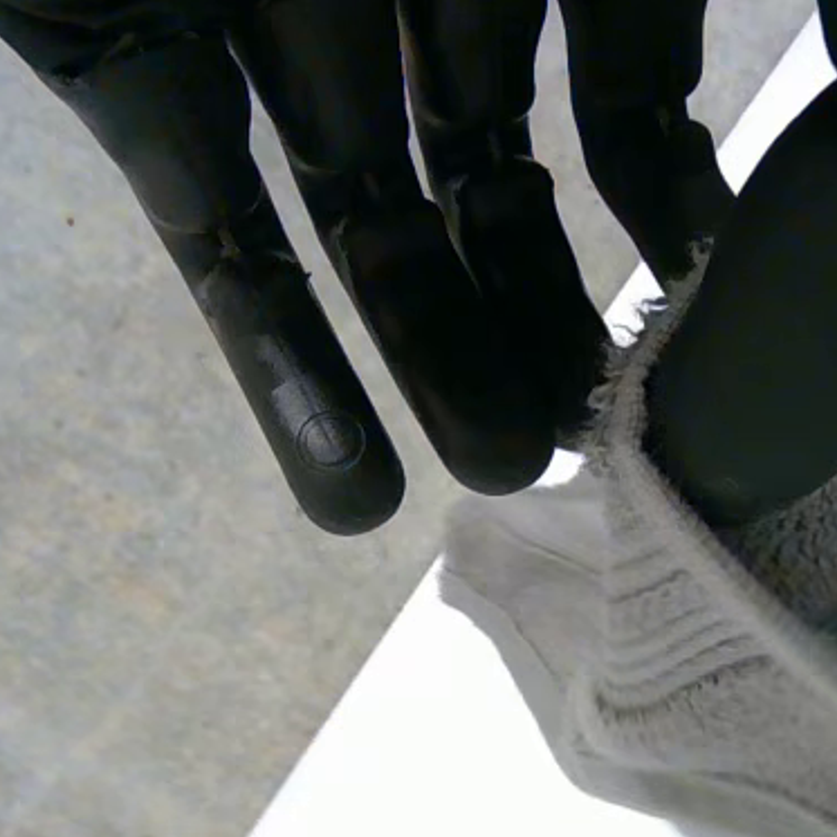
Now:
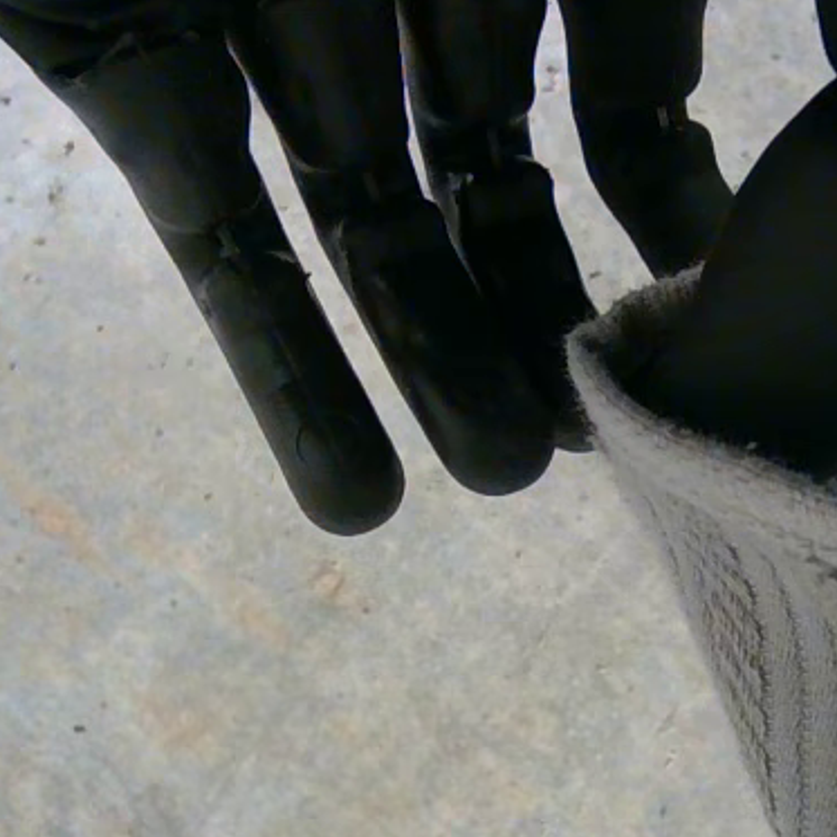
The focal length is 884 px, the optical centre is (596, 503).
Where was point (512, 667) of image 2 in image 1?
[85, 362]
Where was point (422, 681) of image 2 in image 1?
out of view
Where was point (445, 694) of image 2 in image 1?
out of view
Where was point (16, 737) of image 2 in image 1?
out of view
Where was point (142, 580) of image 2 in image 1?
out of view
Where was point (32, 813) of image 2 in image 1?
out of view
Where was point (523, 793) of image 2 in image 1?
[123, 507]
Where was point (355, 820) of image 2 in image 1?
out of view
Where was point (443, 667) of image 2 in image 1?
out of view
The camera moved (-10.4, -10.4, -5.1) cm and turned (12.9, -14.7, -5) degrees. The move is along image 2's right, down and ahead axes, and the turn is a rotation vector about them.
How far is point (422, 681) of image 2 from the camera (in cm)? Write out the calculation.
Same point in image 1: out of view, so can't triangulate
Depth by eye ≈ 67.3 cm
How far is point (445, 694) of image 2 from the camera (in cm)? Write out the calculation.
Same point in image 1: out of view, so can't triangulate
Depth by eye ≈ 67.4 cm
